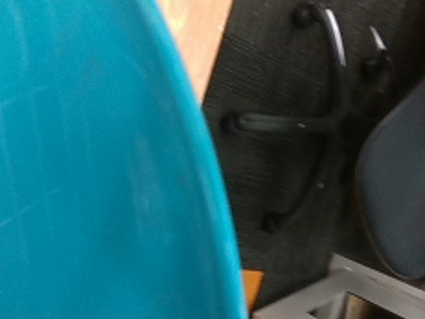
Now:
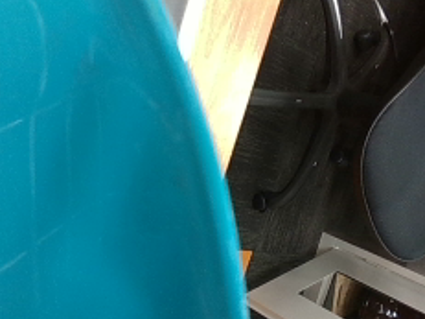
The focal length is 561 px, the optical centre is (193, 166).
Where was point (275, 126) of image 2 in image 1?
[282, 149]
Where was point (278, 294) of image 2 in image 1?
[288, 312]
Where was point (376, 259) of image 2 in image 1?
[387, 279]
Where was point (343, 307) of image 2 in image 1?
out of view
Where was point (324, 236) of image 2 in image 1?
[335, 257]
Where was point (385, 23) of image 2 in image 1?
[383, 49]
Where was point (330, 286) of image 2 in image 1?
[342, 307]
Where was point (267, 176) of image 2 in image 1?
[276, 197]
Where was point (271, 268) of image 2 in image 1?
[282, 288]
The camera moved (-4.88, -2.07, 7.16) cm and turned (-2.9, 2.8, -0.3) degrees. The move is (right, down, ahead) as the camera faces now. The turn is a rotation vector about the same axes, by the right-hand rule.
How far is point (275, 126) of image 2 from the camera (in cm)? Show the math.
Same point in image 1: (282, 149)
Lens distortion: small
Without the rotation = (282, 149) rotated by (2.9, -2.8, 0.3) degrees = (254, 121)
Shift in x = 254 - 275 = -21 px
Pixels from centre = 254 - 193 = 61 px
Depth = (focal length * move right - pixels from centre * move ahead) / shift = (561 * (-4.88) - 61 * 7.16) / (-21) = (-2737.68 - 436.76) / (-21) = -3174.44 / (-21) = 151.2 cm
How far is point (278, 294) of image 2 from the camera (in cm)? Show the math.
Same point in image 1: (288, 312)
Lens distortion: small
Without the rotation = (288, 312) rotated by (2.9, -2.8, 0.3) degrees = (258, 282)
Shift in x = 258 - 278 = -20 px
Pixels from centre = 258 - 193 = 65 px
Depth = (focal length * move right - pixels from centre * move ahead) / shift = (561 * (-4.88) - 65 * 7.16) / (-20) = (-2737.68 - 465.4) / (-20) = -3203.08 / (-20) = 160.2 cm
